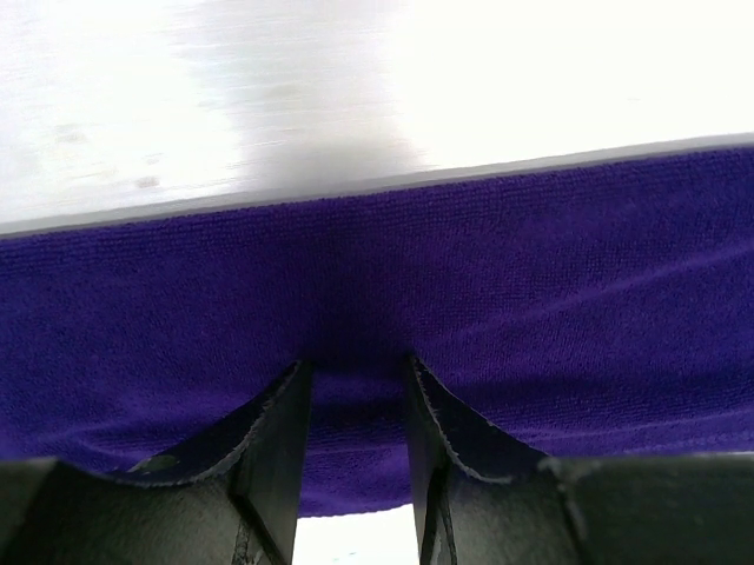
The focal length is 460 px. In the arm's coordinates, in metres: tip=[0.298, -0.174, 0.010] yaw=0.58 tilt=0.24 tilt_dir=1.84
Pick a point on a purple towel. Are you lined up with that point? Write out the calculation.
Purple towel: pixel (577, 300)
Spot straight below the gripper: (359, 359)
Gap right in the picture ~ 0.070 m
Gap up in the picture ~ 0.019 m
Picture right, in the arm's axes = (cos(yaw), sin(yaw)) = (cos(0.58), sin(0.58)) = (0.836, 0.548)
Picture up, in the arm's axes = (-sin(yaw), cos(yaw)) = (-0.548, 0.836)
Move = gap right * picture right + gap up * picture up = 0.070 * (0.836, 0.548) + 0.019 * (-0.548, 0.836) = (0.048, 0.054) m
Goal = tip + move = (0.298, -0.174) + (0.048, 0.054) = (0.346, -0.120) m
Distance to move = sqrt(0.048**2 + 0.054**2) = 0.072 m
Lined up (within 0.02 m)? 0.072 >= 0.02, so no
